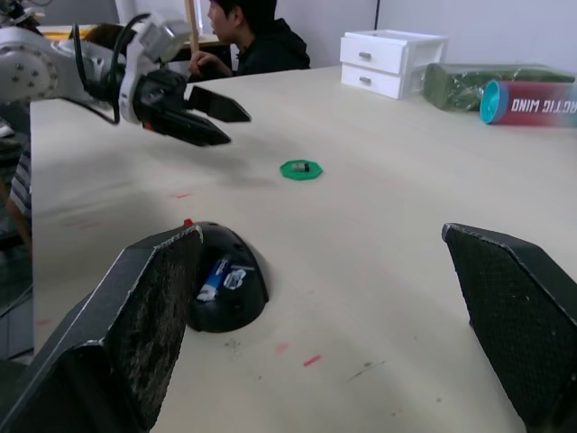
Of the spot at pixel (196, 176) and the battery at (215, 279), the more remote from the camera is the spot at pixel (196, 176).
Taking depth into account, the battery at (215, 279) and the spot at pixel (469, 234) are 0.163 m apart.
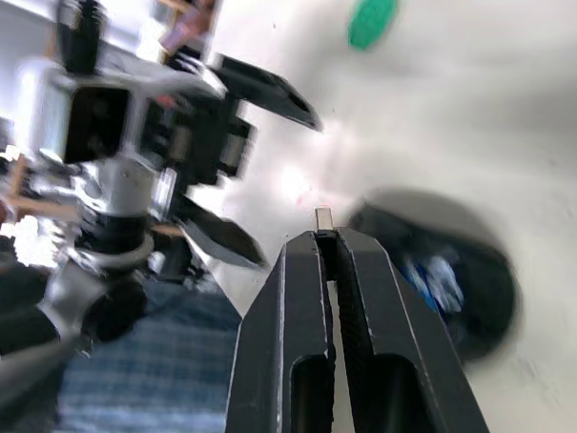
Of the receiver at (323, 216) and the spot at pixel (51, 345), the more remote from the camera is the spot at pixel (51, 345).
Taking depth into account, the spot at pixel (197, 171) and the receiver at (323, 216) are 0.128 m apart.
